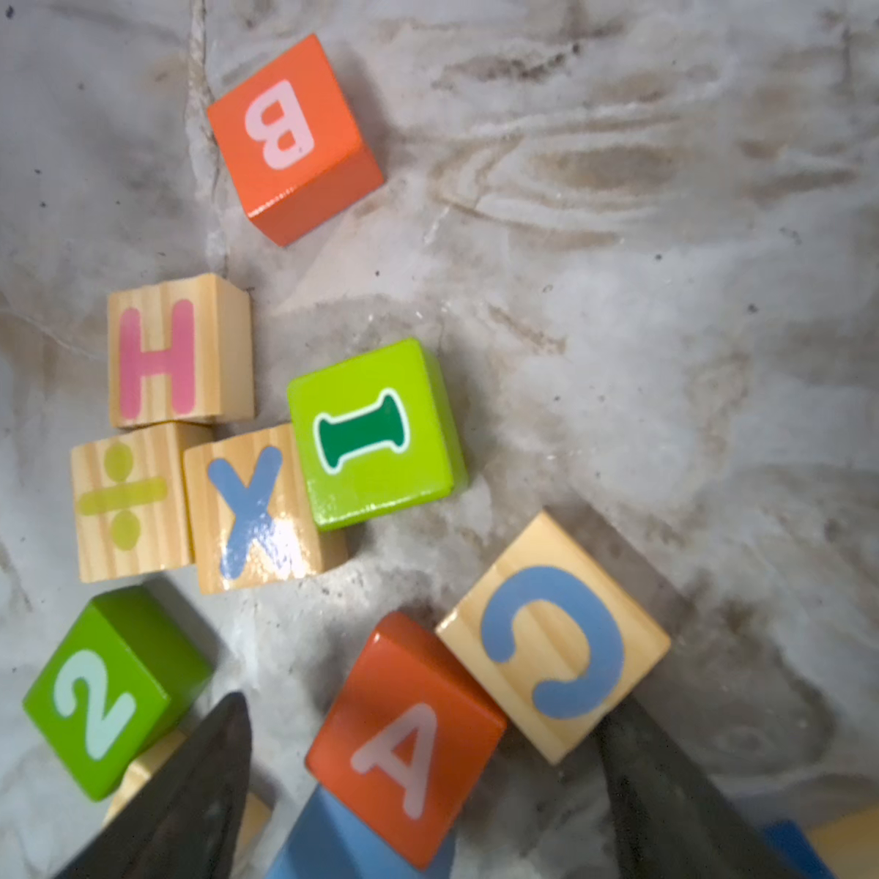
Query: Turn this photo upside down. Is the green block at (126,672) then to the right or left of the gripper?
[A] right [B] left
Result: A
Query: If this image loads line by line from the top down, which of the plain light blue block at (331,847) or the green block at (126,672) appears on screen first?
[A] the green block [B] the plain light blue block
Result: A
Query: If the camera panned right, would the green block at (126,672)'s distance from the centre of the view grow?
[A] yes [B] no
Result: A
